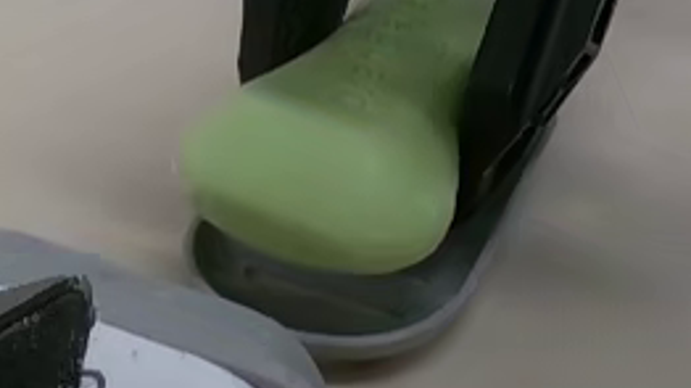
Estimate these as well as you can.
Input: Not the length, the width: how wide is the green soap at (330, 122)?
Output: 3.8 centimetres wide.
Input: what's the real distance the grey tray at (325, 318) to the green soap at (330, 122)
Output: Best guess: 3.2 centimetres.
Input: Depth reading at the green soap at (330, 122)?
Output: Somewhere near 16.8 centimetres.
